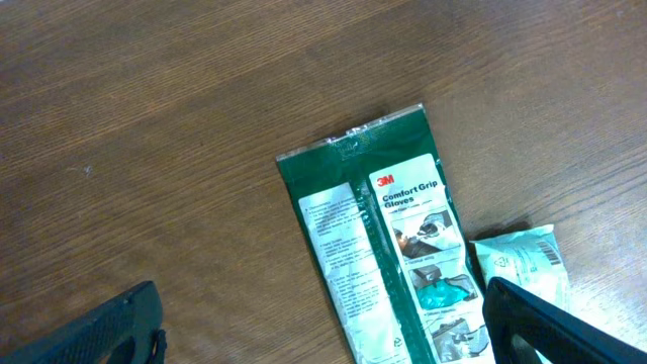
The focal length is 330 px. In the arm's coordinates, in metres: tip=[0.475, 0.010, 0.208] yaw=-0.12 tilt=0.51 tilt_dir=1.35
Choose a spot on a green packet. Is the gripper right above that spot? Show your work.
Green packet: at (365, 177)
Going straight down, the gripper lands at: (310, 230)
Error right in the image ≈ 0.050 m
Error up in the image ≈ 0.050 m
Image right, in the arm's axes = (cos(yaw), sin(yaw)) = (cos(-0.12), sin(-0.12)) = (0.993, -0.120)
Image up, in the arm's axes = (-sin(yaw), cos(yaw)) = (0.120, 0.993)
Move = error right · image right + error up · image up = 0.050 · (0.993, -0.120) + 0.050 · (0.120, 0.993) = (0.056, 0.044) m
Goal = tip + move = (0.475, 0.010) + (0.056, 0.044) = (0.531, 0.054) m
Length of the move = √(0.056² + 0.044²) = 0.071 m
Lined up (within 0.02 m)? 0.071 ≥ 0.02, so no
